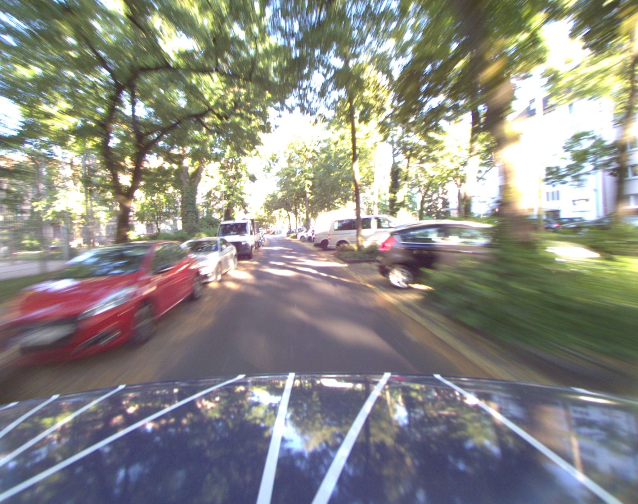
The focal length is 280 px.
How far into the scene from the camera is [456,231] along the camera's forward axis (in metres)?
6.21

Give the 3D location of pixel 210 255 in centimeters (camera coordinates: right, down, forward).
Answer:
(-357, 11, 888)

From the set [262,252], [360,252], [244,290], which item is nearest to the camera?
[244,290]

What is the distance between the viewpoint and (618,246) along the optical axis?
738 cm

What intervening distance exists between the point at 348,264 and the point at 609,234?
729 centimetres

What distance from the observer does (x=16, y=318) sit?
3.20 m

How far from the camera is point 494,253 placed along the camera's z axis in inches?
168

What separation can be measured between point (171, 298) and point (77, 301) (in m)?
1.57

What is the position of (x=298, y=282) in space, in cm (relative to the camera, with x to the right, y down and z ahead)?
(-65, 91, 855)

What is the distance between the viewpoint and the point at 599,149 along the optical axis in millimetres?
20472

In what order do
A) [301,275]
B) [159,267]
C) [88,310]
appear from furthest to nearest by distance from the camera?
[301,275] → [159,267] → [88,310]

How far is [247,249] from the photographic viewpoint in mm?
14941

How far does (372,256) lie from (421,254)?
216 inches

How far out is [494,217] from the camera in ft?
13.9

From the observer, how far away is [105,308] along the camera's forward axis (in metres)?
3.40

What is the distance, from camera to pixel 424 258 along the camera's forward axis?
6.36 m

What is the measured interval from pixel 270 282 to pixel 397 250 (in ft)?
13.3

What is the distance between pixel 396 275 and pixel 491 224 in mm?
2702

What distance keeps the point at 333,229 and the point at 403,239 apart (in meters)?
8.87

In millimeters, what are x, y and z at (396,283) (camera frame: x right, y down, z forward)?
(1728, 697, 6745)

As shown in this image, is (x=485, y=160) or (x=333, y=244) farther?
(x=333, y=244)

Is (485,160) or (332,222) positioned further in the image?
(332,222)

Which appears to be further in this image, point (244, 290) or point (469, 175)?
point (469, 175)
